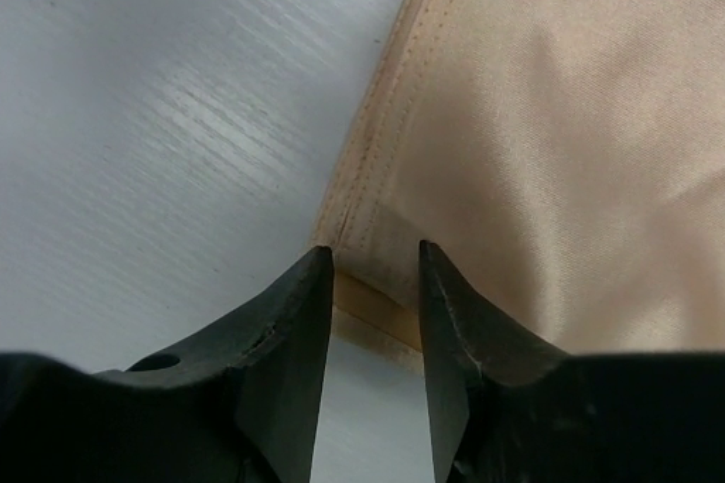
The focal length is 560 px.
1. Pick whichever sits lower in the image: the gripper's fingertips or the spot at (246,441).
the spot at (246,441)
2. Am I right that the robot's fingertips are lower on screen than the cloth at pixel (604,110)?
yes
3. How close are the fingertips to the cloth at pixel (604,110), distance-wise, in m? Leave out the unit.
0.072
